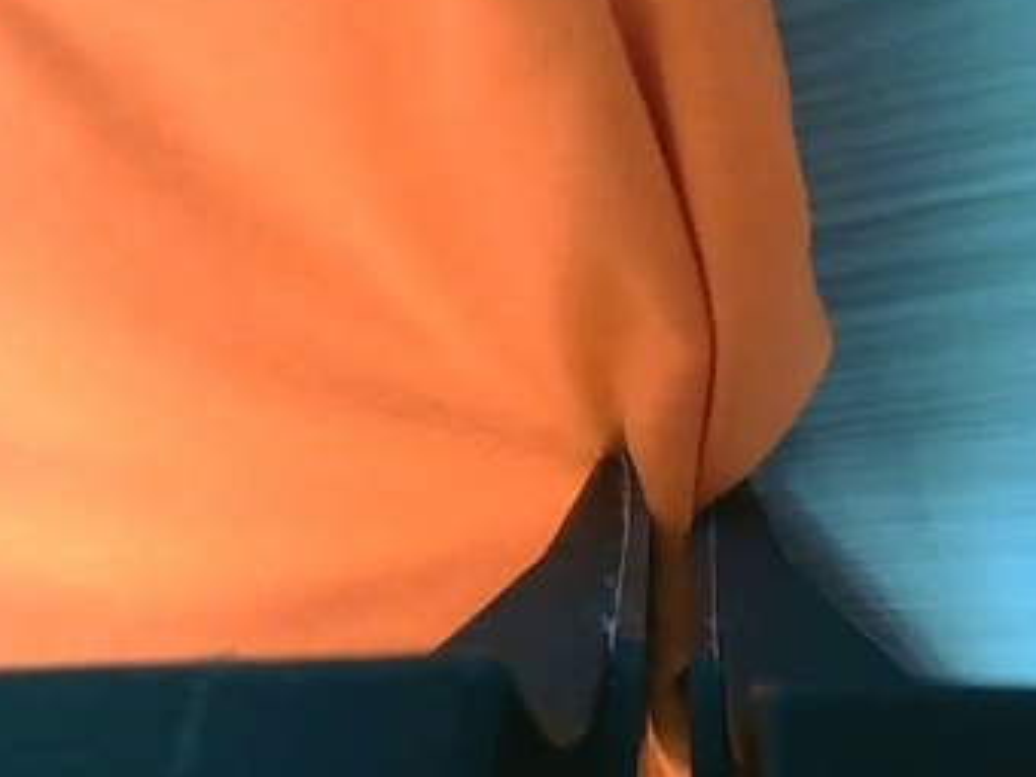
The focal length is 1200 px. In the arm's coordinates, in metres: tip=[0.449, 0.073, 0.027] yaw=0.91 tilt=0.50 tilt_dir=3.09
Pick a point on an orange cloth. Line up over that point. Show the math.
Orange cloth: pixel (257, 147)
Spot straight below the gripper: (699, 449)
Error right in the image ≈ -0.047 m
Error up in the image ≈ 0.042 m
Image right, in the arm's axes = (cos(yaw), sin(yaw)) = (cos(0.91), sin(0.91)) = (0.614, 0.790)
Image up, in the arm's axes = (-sin(yaw), cos(yaw)) = (-0.790, 0.614)
Move = error right × image right + error up × image up = -0.047 × (0.614, 0.790) + 0.042 × (-0.790, 0.614) = (-0.062, -0.011) m
Target = tip + move = (0.449, 0.073) + (-0.062, -0.011) = (0.387, 0.062) m
Distance to move = √((-0.062)² + (-0.011)²) = 0.063 m
Lined up before the move (within 0.02 m)? 0.063 ≥ 0.02, so no
